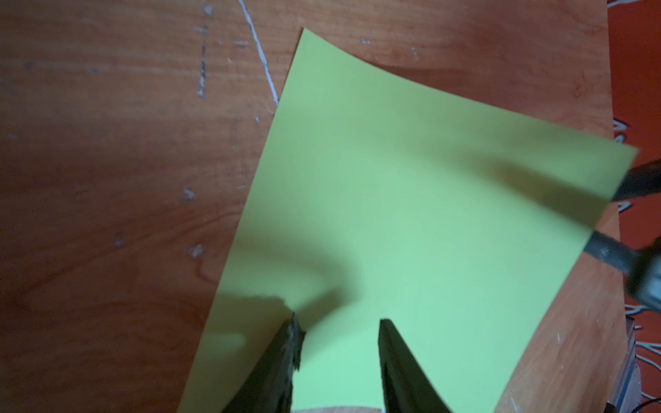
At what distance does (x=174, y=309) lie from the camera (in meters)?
0.074

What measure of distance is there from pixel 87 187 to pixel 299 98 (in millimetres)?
73

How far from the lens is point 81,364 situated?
6.3 centimetres

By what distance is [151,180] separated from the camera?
7.2 centimetres

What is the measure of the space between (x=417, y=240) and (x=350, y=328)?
52mm

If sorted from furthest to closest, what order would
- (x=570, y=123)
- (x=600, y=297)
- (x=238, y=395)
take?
(x=600, y=297) > (x=570, y=123) > (x=238, y=395)

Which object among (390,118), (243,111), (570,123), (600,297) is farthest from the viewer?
(600,297)

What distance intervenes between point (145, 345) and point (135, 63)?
0.080 m

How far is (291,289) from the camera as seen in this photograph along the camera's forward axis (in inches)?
3.67

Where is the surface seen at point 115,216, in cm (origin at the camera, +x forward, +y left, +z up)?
(6.7, 6.3, -0.4)

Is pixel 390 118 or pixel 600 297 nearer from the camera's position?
pixel 390 118

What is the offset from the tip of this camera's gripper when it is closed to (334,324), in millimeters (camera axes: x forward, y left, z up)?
(8, -1, 0)

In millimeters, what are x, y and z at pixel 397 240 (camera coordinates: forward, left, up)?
(115, -33, -18)

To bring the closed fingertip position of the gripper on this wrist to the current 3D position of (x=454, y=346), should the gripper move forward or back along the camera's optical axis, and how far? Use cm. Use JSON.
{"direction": "forward", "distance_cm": 3.5}

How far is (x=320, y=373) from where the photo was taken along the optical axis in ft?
0.327

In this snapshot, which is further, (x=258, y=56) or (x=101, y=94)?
(x=258, y=56)

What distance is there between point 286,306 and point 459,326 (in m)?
0.102

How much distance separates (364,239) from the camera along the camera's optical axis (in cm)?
10.9

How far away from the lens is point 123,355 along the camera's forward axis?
68 millimetres

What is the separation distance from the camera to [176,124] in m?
0.075

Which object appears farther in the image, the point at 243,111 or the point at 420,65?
the point at 420,65

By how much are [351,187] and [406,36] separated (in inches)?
3.54

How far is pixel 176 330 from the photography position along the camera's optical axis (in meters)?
0.074

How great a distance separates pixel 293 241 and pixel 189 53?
0.235ft

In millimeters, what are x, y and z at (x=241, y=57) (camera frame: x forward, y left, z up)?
(86, 33, 50)

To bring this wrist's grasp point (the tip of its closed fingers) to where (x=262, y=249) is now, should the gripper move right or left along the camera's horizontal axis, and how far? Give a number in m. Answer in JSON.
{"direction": "left", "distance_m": 0.027}

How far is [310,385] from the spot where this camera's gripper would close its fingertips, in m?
0.024
